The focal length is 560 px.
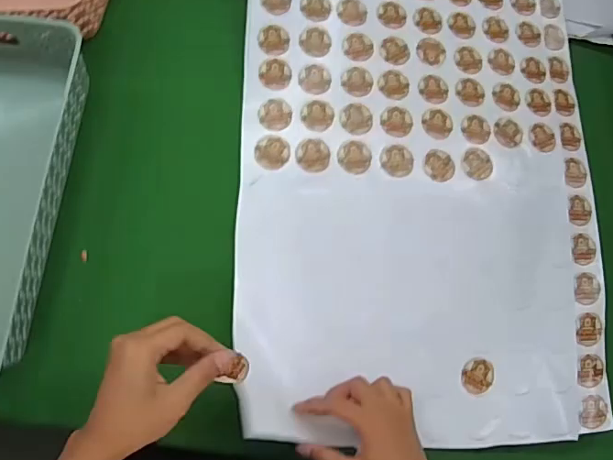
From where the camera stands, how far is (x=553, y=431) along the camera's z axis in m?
0.441

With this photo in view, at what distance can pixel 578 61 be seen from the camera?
547mm

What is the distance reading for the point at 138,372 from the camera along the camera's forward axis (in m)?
0.337

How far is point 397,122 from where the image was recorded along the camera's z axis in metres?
0.519

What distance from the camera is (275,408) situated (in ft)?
1.413

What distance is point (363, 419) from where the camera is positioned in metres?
0.425

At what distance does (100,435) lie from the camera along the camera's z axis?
0.319 metres

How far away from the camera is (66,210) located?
1.560 ft

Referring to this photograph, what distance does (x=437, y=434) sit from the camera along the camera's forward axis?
1.491 ft
